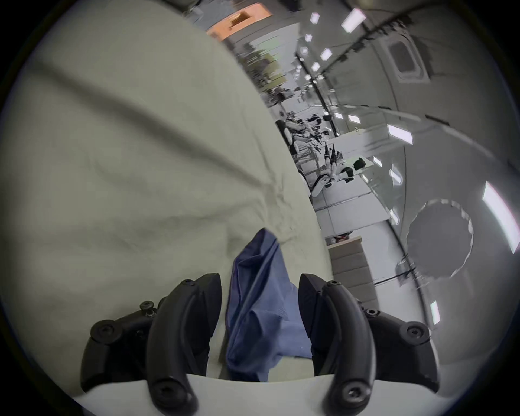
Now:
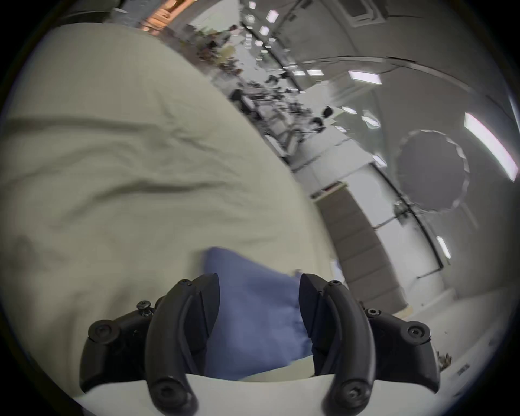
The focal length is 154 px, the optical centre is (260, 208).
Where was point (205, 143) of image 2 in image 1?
[283, 197]
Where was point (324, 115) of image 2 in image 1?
[355, 167]
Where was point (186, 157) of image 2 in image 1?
[278, 212]
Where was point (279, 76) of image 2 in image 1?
[322, 118]
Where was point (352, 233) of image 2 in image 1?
[355, 285]
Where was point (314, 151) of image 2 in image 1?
[337, 197]
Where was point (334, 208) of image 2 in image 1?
[342, 260]
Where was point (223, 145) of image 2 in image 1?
[289, 198]
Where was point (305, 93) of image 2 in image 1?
[341, 137]
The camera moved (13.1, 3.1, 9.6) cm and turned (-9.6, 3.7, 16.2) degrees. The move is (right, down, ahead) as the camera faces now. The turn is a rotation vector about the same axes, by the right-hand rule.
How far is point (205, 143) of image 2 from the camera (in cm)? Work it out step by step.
In image 1: (283, 197)
Lens distortion: too large to triangulate
Estimated depth ≈ 29.6 cm
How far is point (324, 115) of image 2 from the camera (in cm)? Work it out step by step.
In image 1: (355, 167)
Lens distortion: too large to triangulate
Estimated depth ≈ 222.9 cm
